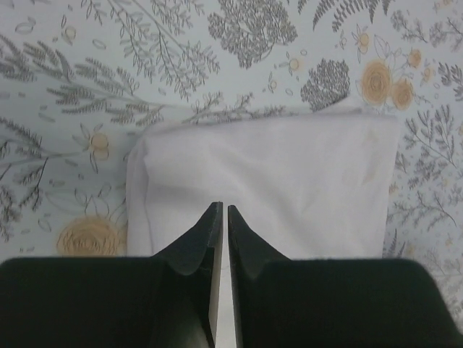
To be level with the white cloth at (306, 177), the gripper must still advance 2.6 in.
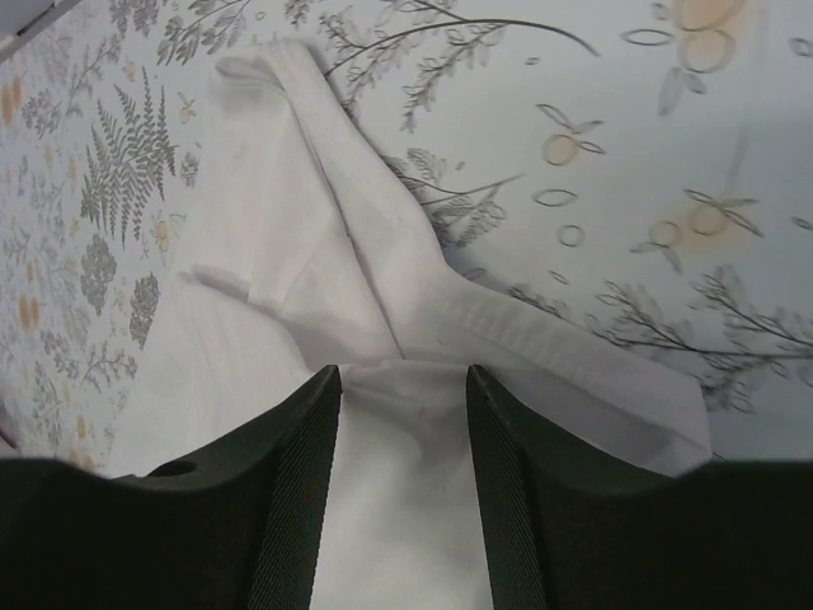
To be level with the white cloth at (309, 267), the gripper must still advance 2.1 in.
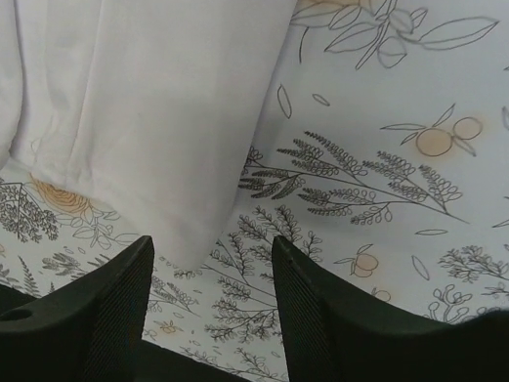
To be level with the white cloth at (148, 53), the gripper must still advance 2.5 in.
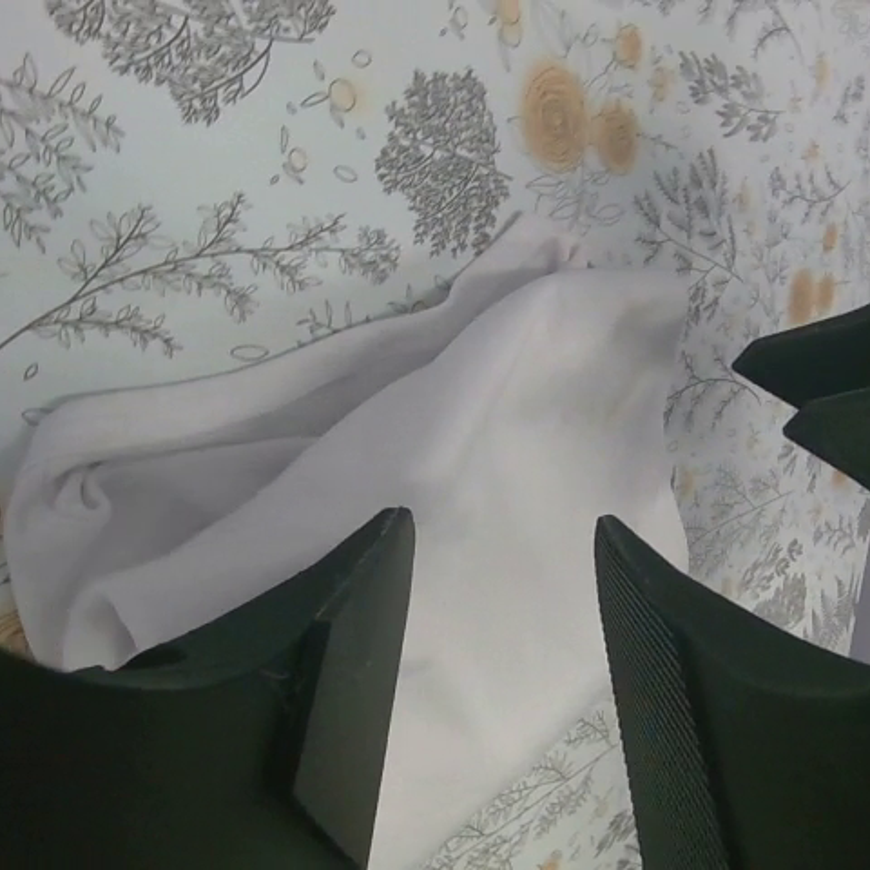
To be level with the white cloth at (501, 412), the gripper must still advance 3.1 in.
